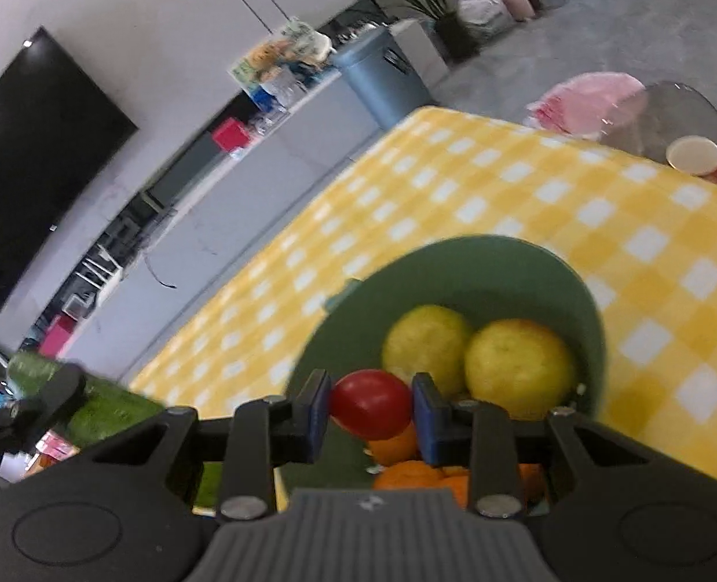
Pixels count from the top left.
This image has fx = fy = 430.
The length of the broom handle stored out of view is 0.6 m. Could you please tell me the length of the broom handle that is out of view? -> The broom handle is 0.6 m long.
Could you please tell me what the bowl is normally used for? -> Holding food
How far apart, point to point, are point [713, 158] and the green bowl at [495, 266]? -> 41.3 centimeters
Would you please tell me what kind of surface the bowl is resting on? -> It is resting on a table covered with a yellow and white checked cloth.
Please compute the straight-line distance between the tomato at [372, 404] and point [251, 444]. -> 5.6 centimeters
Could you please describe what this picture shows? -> A black gripper holds a small, shiny red fruit over a green bowl of fruit in an indoor room.
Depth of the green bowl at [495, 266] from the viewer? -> 25.9 centimeters
